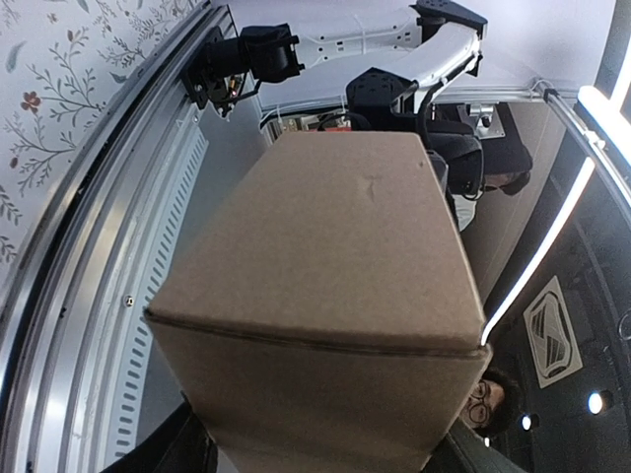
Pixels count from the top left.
- How far do you reckon point <594, 324> is from point <170, 211>? Report lengths in feet. Answer in JSON.
- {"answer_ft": 10.9}
- Which of these two is further from the camera: point <572, 268>, point <170, 211>? Answer in JSON.
- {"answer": "point <572, 268>"}
- In terms of distance from the camera, by what margin does point <546, 211> exceed point <323, 361>? Report lengths in feet. Answer in JSON.
- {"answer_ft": 9.2}
